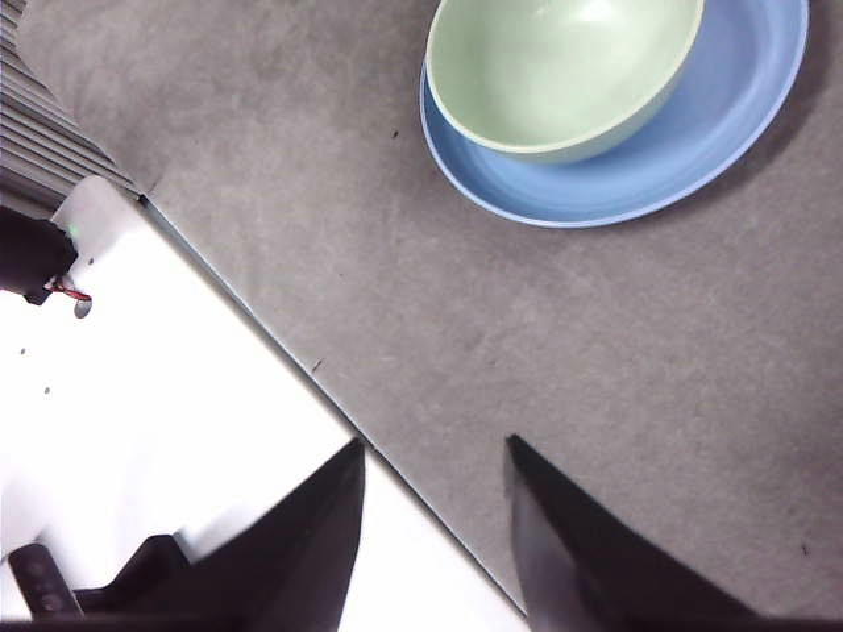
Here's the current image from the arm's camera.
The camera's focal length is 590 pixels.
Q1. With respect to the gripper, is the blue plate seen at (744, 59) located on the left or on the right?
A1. Right!

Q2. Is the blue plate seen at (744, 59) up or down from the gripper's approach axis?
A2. The gripper should go up.

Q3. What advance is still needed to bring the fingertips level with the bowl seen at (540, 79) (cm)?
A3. It's 27.5 centimeters.

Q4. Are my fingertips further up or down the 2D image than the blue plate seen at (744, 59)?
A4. In the 2D image, the fingertips appear further down.

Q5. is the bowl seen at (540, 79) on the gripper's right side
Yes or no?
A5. Yes

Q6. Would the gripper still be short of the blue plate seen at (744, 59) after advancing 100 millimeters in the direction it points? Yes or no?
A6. Yes

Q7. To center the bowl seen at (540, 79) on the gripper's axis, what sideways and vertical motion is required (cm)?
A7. It's 6.4 centimeters right and 7.4 centimeters up.

